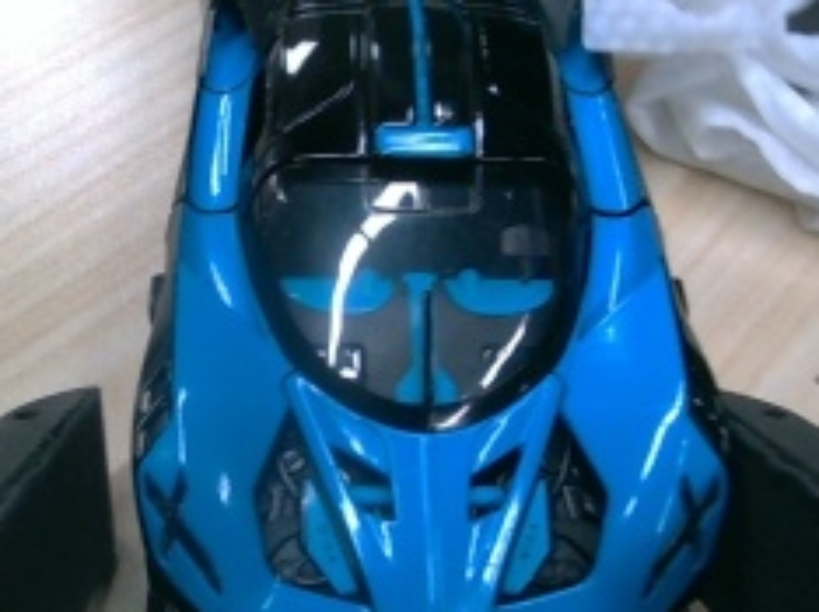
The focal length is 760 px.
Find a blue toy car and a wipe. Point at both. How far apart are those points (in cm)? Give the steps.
Blue toy car: at (432, 477), depth: about 7.7 cm
Wipe: at (761, 103), depth: about 12.2 cm
Difference across the image: about 8.2 cm
Depth difference = 12.2 - 7.7 = 4.5 cm
Distance = sqrt(difference across the image^2 + depth difference^2) = sqrt(8.2^2 + 4.5^2) = 9.4 cm
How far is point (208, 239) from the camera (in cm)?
8.8
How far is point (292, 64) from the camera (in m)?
0.093
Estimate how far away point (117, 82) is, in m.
0.147
